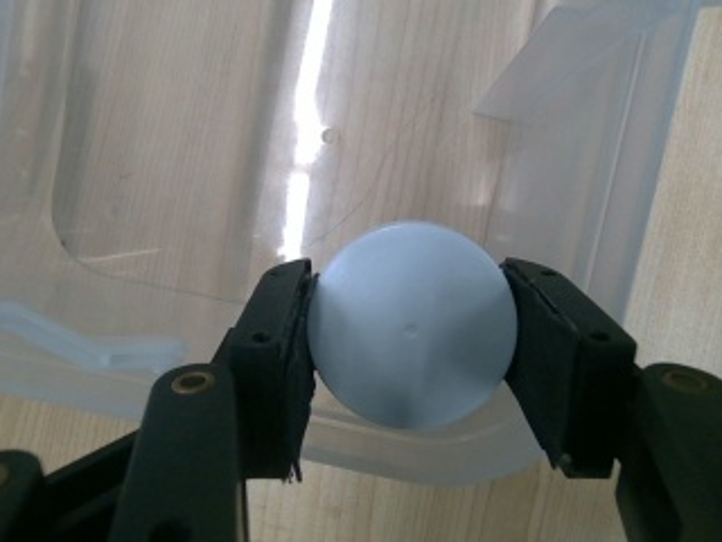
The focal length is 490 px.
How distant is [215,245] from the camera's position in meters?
0.196

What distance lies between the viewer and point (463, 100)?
18.9cm

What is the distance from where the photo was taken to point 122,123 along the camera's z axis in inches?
7.60

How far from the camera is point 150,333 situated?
0.657 feet

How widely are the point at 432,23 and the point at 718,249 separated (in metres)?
0.142

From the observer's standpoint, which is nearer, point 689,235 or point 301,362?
point 301,362

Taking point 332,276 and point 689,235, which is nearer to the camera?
point 332,276

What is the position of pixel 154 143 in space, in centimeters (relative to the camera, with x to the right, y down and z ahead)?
(-8.2, -5.1, 19.3)

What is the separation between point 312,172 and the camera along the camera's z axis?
193mm

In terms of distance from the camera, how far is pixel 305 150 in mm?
192

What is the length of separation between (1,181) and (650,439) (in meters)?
0.235

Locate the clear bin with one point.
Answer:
(159,170)

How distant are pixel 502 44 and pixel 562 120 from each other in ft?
0.123

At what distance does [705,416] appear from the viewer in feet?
0.200

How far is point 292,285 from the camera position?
91mm

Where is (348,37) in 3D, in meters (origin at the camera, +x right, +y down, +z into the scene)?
(-0.005, -0.090, 0.188)

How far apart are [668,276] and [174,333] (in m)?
0.199

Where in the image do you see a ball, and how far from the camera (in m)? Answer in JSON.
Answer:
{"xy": [411, 328], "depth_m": 0.086}
